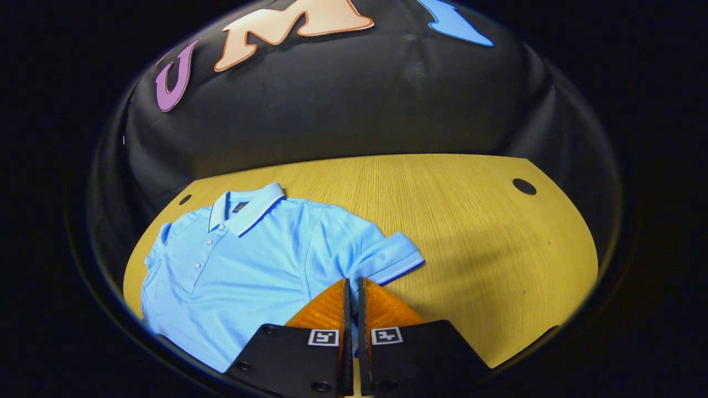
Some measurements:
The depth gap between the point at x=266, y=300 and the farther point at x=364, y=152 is 23.4 cm.
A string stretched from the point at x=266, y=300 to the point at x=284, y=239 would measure 9.3 cm.
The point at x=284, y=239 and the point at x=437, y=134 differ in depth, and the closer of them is the point at x=284, y=239.
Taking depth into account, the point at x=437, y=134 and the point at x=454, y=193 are 18.0 cm apart.
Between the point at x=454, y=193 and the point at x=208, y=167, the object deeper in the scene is the point at x=208, y=167.
